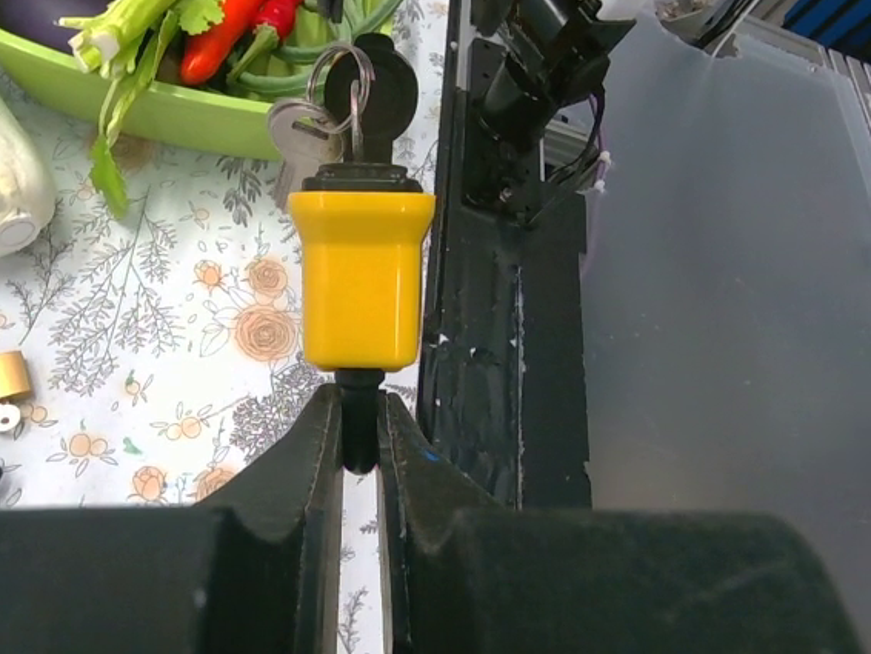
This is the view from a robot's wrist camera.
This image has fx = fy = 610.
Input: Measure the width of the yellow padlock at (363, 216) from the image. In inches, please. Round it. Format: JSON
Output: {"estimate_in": 1}
